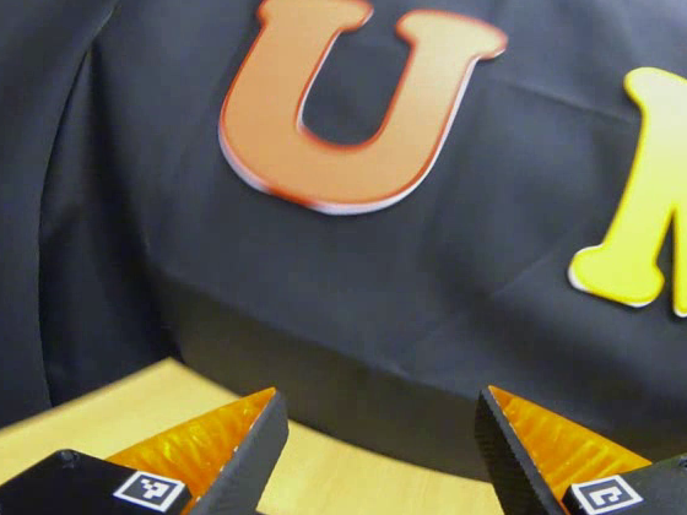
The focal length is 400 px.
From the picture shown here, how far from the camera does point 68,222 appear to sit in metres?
0.495

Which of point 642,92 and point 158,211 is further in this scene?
point 158,211

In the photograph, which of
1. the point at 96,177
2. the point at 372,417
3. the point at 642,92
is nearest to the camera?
the point at 642,92

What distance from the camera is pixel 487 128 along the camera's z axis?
0.349 meters

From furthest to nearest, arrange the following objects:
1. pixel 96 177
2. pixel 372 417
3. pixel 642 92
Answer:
pixel 96 177
pixel 372 417
pixel 642 92

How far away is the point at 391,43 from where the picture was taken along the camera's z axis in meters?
0.374

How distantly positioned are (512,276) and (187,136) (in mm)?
413

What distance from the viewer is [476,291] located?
356 millimetres

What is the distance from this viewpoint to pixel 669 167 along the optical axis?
281mm

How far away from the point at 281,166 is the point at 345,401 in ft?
1.010

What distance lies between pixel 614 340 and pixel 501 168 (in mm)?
228

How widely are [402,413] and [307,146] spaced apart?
1.144 ft

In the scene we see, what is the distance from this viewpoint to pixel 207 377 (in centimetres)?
50.9

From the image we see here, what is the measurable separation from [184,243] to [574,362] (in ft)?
1.497

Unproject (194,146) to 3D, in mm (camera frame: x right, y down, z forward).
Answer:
(-186, -150, 439)

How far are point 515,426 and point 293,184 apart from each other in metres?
0.353

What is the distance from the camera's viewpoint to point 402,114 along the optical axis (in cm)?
37.2

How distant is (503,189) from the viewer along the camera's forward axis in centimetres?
34.5

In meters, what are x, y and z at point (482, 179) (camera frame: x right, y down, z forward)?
(0.133, -0.085, 0.352)

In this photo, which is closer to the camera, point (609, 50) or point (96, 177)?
point (609, 50)

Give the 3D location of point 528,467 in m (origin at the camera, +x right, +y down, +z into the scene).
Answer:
(0.047, 0.065, 0.082)

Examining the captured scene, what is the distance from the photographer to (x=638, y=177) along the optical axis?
0.294 metres
